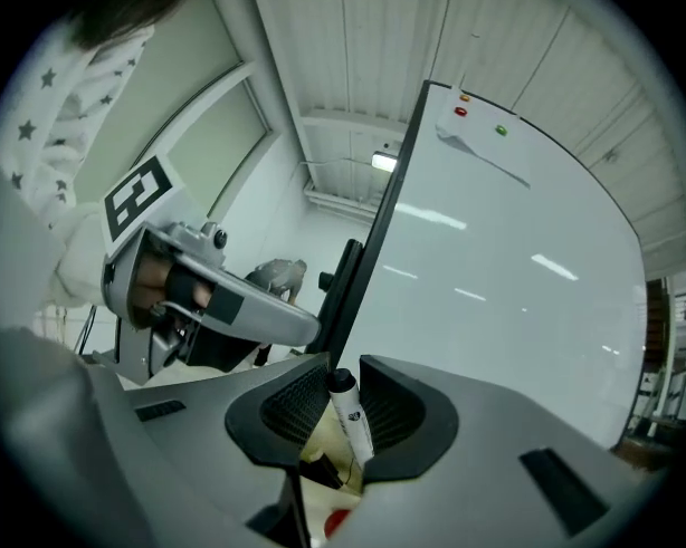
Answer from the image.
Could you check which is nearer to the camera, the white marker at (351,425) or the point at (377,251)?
the white marker at (351,425)
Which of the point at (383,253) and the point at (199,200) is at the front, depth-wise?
the point at (383,253)
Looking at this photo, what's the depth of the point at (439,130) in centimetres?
22.5 centimetres
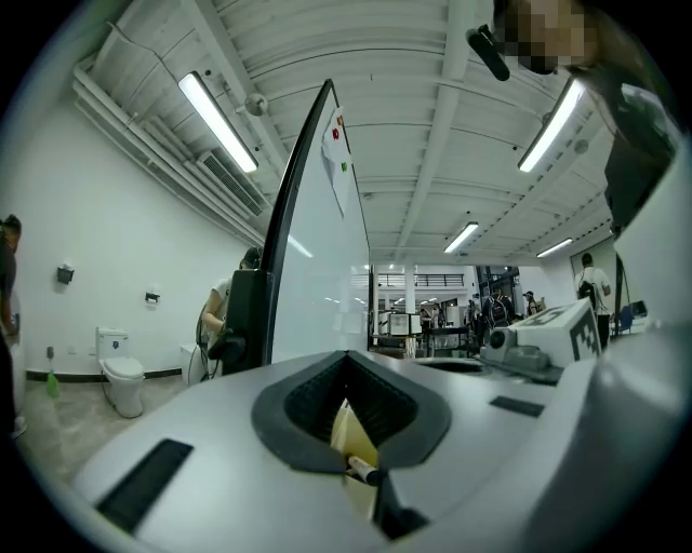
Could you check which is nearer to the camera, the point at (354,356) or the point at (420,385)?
the point at (420,385)
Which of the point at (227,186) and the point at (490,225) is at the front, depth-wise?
the point at (227,186)
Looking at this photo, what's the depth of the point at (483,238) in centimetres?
320.0 centimetres
